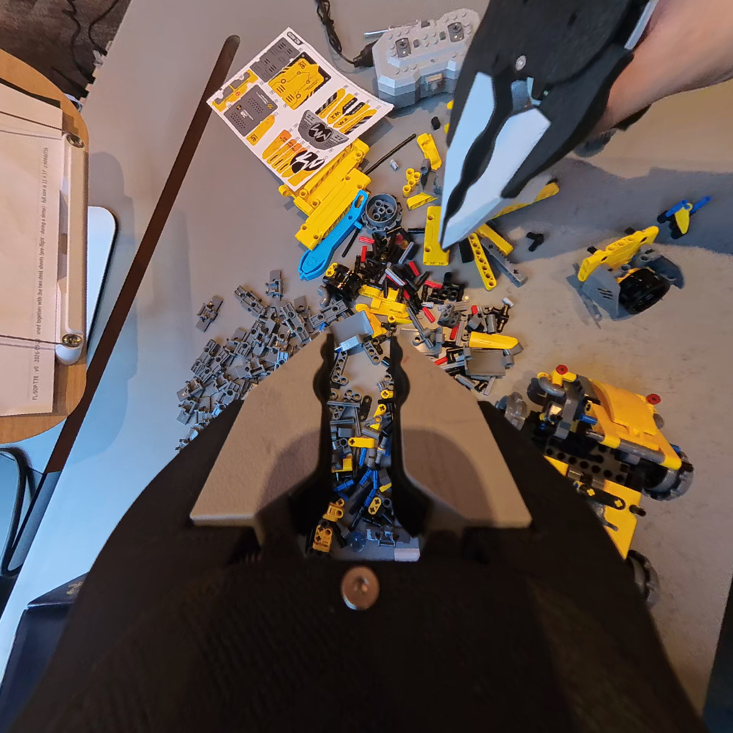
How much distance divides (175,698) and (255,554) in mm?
25

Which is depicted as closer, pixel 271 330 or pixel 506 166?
pixel 506 166

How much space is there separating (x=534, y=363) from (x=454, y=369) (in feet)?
0.22

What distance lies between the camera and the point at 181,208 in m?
0.35

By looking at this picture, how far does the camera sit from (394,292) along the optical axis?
0.30m

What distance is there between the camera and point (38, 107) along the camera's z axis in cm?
28.0

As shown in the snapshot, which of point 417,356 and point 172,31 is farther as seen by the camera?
point 172,31

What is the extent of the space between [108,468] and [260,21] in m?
0.53

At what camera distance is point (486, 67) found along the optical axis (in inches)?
7.25

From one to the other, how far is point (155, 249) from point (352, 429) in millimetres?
296

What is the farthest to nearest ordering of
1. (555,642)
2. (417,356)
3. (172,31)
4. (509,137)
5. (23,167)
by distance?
(172,31) > (23,167) > (509,137) > (417,356) > (555,642)

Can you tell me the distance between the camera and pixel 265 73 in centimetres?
35.8

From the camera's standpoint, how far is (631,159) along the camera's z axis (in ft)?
0.95

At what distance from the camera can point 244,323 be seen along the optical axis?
12.61 inches

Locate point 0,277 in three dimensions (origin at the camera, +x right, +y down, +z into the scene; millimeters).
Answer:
(-282, -69, 240)

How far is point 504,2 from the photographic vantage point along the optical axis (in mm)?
164

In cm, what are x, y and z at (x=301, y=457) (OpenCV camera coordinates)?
(-1.6, 2.2, 7.6)

